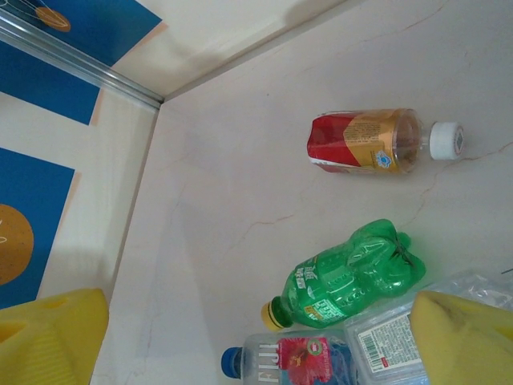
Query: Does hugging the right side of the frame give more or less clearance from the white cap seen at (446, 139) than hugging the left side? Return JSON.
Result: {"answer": "less"}
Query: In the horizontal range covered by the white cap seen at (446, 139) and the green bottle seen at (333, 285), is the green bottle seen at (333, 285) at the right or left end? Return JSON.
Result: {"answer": "left"}
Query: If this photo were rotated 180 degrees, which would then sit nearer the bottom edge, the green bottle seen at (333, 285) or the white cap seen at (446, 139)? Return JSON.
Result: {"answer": "the white cap"}
